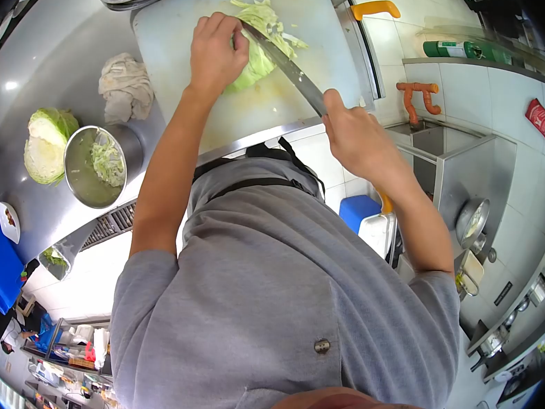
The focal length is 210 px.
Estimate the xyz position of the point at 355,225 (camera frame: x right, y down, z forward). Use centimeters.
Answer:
(55.4, 13.8, 134.4)

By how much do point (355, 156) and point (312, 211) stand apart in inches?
4.46

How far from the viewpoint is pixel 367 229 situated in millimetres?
1305

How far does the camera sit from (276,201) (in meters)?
0.312

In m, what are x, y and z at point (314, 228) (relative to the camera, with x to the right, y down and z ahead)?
(0.052, 0.030, 0.263)

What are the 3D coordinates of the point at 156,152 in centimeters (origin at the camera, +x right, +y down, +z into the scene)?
(-16.1, -7.3, 26.1)

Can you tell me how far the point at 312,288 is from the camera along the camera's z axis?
0.172 meters

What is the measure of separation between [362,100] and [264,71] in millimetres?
251

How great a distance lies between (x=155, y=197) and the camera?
25.1 centimetres

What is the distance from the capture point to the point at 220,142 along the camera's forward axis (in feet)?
1.211

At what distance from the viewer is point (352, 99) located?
396 mm

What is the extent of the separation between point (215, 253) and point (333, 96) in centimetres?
22.8

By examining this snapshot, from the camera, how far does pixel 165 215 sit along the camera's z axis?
10.18 inches

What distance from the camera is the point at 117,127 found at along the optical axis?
33.3 cm

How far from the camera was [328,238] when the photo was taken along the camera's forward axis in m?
0.241
